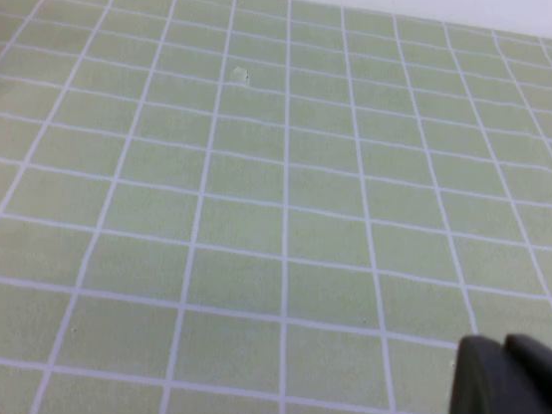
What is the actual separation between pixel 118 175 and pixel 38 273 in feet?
0.164

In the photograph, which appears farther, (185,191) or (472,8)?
(472,8)

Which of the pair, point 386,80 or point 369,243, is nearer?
point 369,243

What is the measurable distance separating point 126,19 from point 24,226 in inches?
5.71

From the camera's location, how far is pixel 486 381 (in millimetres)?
96

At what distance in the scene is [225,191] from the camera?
0.713 ft

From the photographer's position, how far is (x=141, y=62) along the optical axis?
26.8 cm

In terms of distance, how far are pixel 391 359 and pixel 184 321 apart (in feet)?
0.206

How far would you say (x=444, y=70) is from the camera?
0.326 meters

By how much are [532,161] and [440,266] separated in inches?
3.74

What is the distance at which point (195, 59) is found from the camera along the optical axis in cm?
27.9

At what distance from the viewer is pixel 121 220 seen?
0.643 feet

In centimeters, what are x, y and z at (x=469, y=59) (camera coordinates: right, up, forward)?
(10.7, 8.2, 34.1)

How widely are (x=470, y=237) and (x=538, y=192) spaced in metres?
0.052

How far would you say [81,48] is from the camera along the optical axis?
0.266 m

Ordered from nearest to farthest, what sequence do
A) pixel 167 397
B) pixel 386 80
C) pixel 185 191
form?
1. pixel 167 397
2. pixel 185 191
3. pixel 386 80

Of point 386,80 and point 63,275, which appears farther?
point 386,80

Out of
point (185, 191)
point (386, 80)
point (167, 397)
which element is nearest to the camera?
point (167, 397)

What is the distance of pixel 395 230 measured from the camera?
224 millimetres

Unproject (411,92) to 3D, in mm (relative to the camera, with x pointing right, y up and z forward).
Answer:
(67, 57, 301)

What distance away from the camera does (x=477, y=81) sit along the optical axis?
324 mm

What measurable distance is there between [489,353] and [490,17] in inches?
12.33

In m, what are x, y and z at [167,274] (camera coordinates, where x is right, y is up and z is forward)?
(-0.034, -0.021, 0.184)
